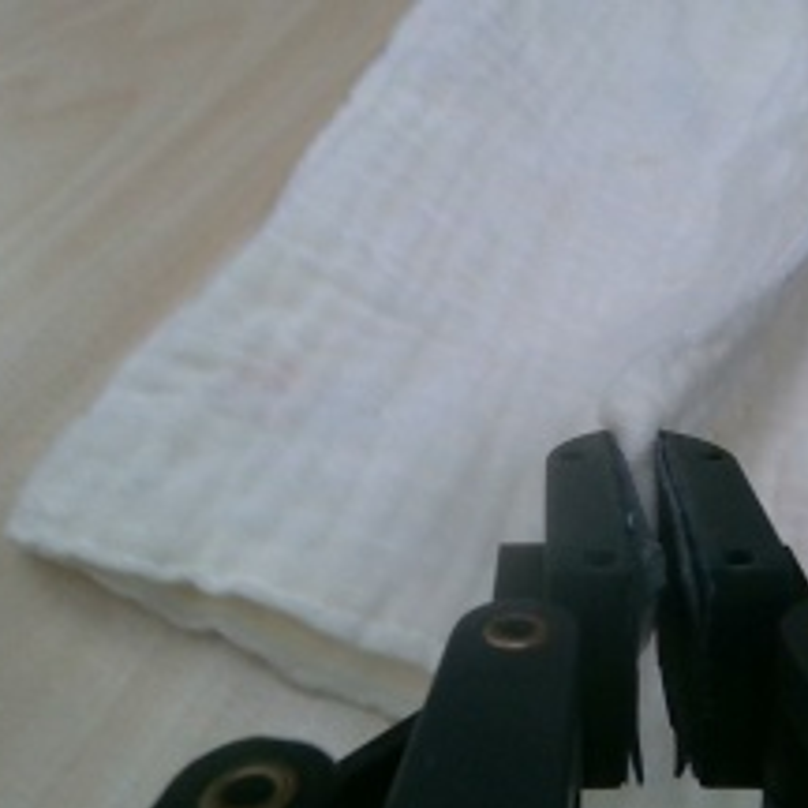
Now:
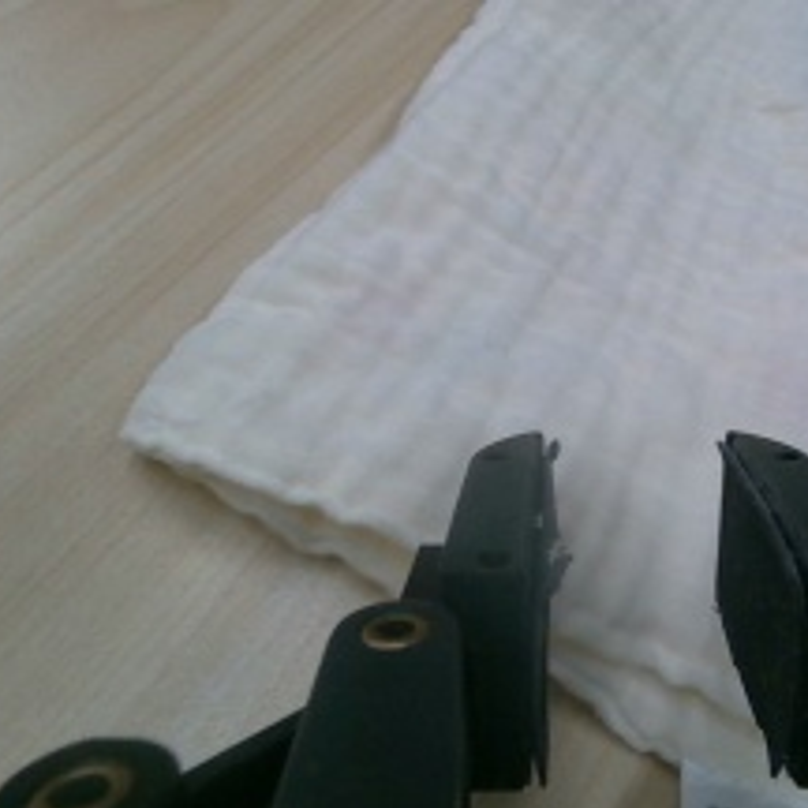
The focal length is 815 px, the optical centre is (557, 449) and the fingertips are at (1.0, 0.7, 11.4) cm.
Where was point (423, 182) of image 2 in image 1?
[294, 263]
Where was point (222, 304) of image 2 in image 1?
[102, 398]
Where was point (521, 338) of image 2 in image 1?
[393, 401]
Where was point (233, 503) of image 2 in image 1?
[113, 588]
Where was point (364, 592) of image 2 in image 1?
[250, 667]
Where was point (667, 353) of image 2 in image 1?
[539, 402]
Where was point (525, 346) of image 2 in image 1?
[397, 408]
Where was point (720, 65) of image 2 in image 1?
[591, 124]
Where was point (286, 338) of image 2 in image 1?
[161, 425]
